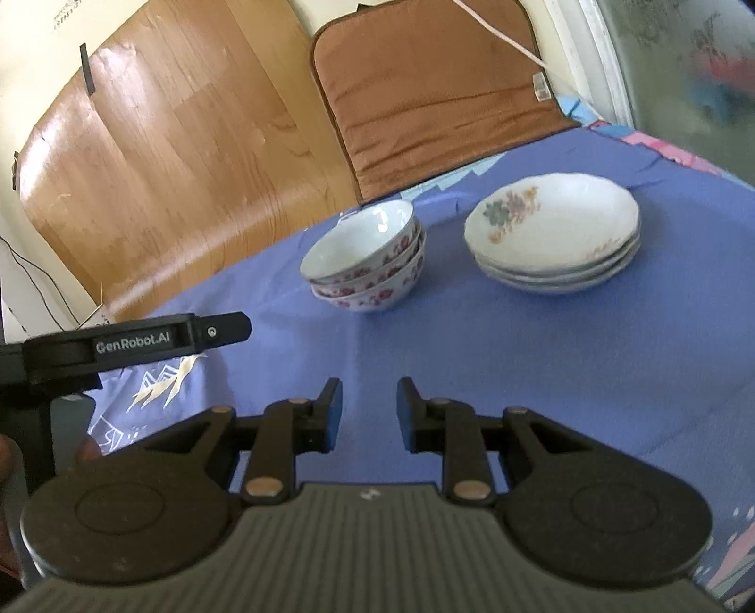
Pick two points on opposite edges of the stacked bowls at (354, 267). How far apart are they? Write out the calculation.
Physical size ≈ 8.3 cm
Edge pixels: (310, 287), (425, 235)
Apparent size = √((425 - 310)² + (287 - 235)²) = 126 px
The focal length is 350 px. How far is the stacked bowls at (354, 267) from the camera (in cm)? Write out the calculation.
Depth = focal length × physical size / apparent size = 350 × 8.3 / 126 = 23.1 cm
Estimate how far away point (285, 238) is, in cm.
53.7
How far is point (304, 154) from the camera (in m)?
0.555
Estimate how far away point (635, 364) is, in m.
0.125
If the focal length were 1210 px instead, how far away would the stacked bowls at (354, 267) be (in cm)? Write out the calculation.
Depth = focal length × physical size / apparent size = 1210 × 8.3 / 126 = 79.7 cm
